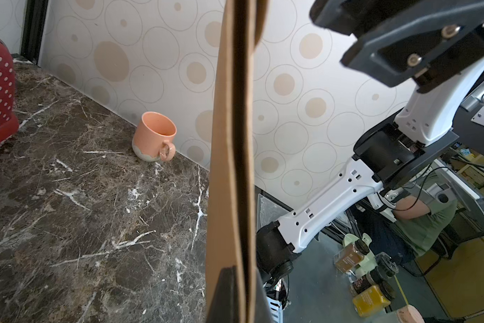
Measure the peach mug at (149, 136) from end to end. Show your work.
Physical size ≈ 10.1 cm
Endpoints: (133, 136), (174, 137)
Size in pixels = √((174 − 133)² + (137 − 136)²) = 41 px
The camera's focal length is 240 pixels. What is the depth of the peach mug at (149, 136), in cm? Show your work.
Depth = focal length × physical size ÷ size in pixels = 240 × 10.1 ÷ 41 = 59.1 cm
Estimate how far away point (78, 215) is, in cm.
42.0
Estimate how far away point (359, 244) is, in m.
0.715
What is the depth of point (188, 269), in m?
0.464
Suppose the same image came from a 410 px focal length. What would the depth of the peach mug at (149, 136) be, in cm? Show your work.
Depth = focal length × physical size ÷ size in pixels = 410 × 10.1 ÷ 41 = 101.0 cm
